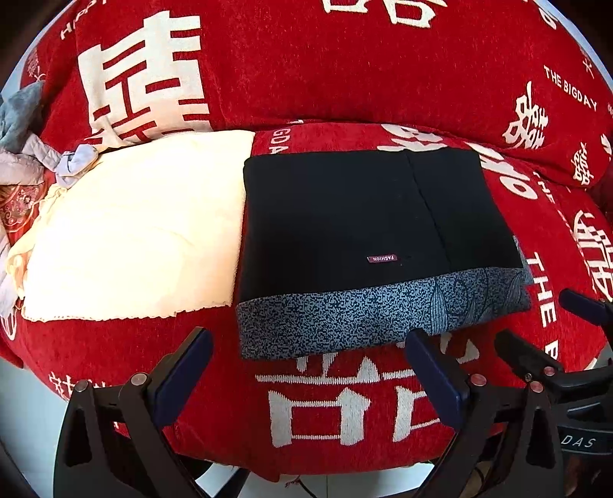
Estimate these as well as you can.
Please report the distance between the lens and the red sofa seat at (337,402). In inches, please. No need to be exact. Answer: 6
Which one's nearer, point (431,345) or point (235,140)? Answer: point (431,345)
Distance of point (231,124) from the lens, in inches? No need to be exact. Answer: 14
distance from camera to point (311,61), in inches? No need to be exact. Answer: 11
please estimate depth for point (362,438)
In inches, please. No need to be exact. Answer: 6
